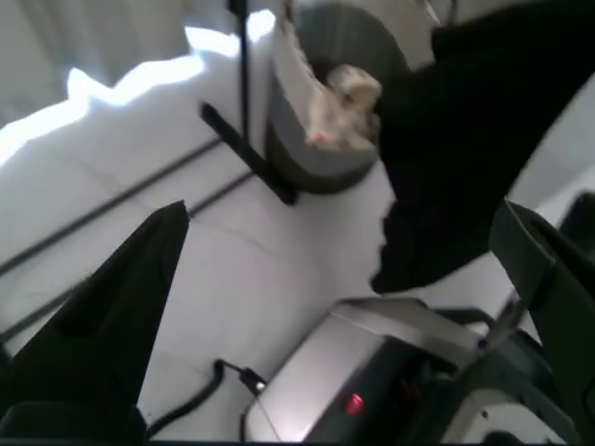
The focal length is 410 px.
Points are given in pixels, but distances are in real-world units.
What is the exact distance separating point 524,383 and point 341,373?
0.272m

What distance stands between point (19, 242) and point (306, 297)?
0.670 metres

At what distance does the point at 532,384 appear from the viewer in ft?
1.450

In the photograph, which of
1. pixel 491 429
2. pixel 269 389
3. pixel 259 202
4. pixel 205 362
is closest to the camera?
pixel 491 429

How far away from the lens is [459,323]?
723mm

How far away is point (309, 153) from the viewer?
0.855 metres

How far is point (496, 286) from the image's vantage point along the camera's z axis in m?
1.034

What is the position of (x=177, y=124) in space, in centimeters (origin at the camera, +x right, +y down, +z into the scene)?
(-33.5, -27.7, 114.6)

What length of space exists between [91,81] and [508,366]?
119.2 cm

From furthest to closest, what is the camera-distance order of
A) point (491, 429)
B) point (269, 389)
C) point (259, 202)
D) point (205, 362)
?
point (259, 202), point (205, 362), point (269, 389), point (491, 429)

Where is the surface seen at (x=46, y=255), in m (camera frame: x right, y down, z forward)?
(-0.567, 0.074, 0.924)

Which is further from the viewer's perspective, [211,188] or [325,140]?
[211,188]

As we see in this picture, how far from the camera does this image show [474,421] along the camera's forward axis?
0.399 meters

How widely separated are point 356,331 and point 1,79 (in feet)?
3.268

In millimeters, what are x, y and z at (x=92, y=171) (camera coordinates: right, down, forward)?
(-522, -131, 1042)

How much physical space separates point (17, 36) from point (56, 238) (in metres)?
0.465

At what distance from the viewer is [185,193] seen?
1041 mm

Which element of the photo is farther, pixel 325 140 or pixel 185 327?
pixel 185 327

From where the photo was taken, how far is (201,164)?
1.093 meters

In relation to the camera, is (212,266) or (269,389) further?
(212,266)

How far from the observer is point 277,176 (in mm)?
1066

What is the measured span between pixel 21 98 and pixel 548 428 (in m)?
1.252

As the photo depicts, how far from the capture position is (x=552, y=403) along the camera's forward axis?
43.4 centimetres
